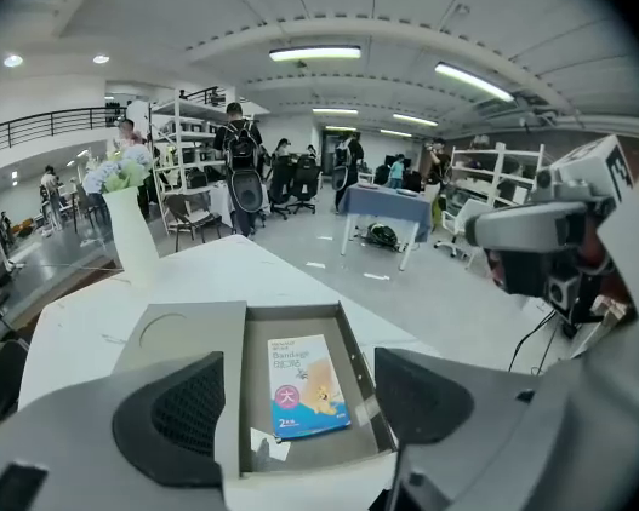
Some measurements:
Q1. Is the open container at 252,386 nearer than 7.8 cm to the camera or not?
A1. no

